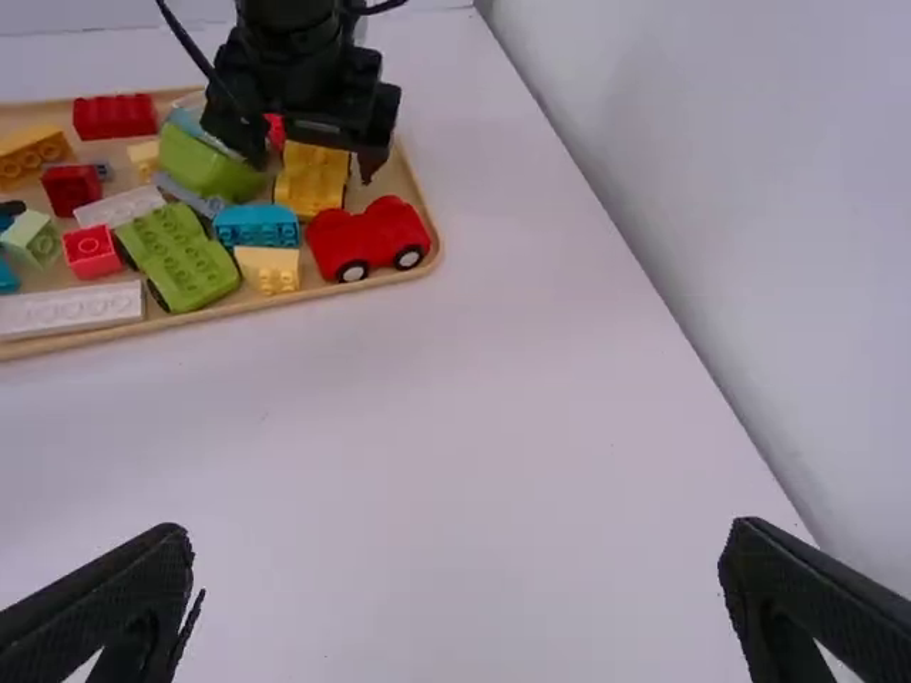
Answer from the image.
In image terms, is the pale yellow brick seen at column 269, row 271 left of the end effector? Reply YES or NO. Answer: YES.
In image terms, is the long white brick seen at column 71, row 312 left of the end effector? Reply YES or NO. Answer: YES.
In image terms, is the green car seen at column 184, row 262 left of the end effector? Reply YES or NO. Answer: YES.
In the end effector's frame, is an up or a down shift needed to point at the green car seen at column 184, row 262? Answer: In the gripper frame, the vertical direction toward the green car seen at column 184, row 262 is down.
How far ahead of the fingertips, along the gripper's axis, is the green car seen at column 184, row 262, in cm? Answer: Close to 33.4 centimeters.
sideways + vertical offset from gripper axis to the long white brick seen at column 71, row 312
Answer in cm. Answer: Aligning the claw with the long white brick seen at column 71, row 312 in gripper coordinates takes 27.6 centimeters left and 7.6 centimeters down.
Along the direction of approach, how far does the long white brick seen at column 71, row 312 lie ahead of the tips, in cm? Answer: Estimated 29.3 centimeters.
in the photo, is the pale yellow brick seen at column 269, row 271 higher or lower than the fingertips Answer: In the photo, the pale yellow brick seen at column 269, row 271 appears higher than the fingertips.
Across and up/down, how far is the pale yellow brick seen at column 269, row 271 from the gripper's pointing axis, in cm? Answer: The gripper should go 14.3 centimeters left and 5.7 centimeters down.
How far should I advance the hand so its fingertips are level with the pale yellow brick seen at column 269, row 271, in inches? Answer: I'd say 13.0 inches.
